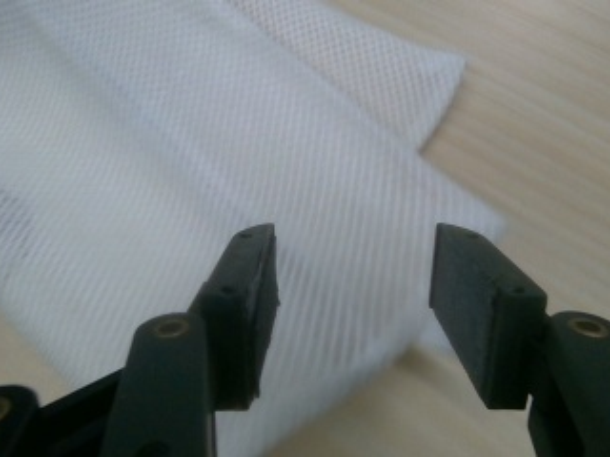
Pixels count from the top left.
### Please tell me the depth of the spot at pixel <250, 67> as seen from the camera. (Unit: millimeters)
It's roughly 215 millimeters from the lens.

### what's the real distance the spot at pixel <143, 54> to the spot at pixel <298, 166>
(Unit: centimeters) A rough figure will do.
Just about 11 centimeters.

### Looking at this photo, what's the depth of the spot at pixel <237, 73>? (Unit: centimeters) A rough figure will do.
The spot at pixel <237, 73> sits about 21 centimeters away.

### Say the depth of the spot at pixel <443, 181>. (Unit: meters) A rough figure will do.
It's about 0.19 meters away.

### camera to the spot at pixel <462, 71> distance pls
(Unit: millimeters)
209 millimeters or so.

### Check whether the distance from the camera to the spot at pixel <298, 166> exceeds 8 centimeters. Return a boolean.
True

